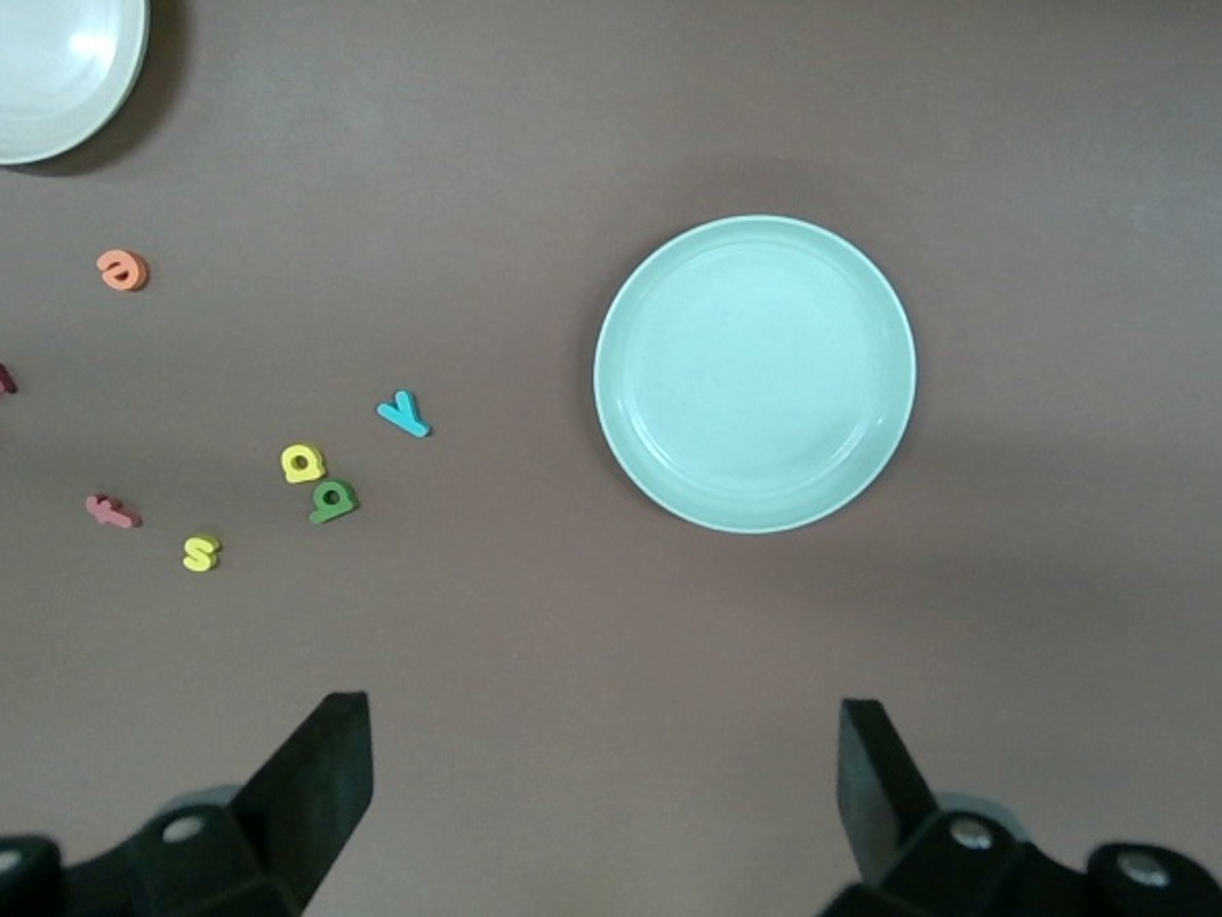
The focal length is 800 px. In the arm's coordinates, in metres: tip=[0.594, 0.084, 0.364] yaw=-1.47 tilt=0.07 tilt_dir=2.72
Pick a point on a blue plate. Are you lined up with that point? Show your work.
Blue plate: at (757, 351)
Going straight down, the gripper lands at: (662, 418)
Error right in the image ~ 0.062 m
Error up in the image ~ 0.043 m
Image right, in the arm's axes = (cos(yaw), sin(yaw)) = (cos(-1.47), sin(-1.47)) = (0.101, -0.995)
Image up, in the arm's axes = (-sin(yaw), cos(yaw)) = (0.995, 0.101)
Move = error right * image right + error up * image up = 0.062 * (0.101, -0.995) + 0.043 * (0.995, 0.101) = (0.049, -0.057) m
Goal = tip + move = (0.594, 0.084) + (0.049, -0.057) = (0.643, 0.027) m
Distance to move = sqrt(0.049**2 + (-0.057)**2) = 0.075 m
Lined up (within 0.02 m)? 0.075 >= 0.02, so no
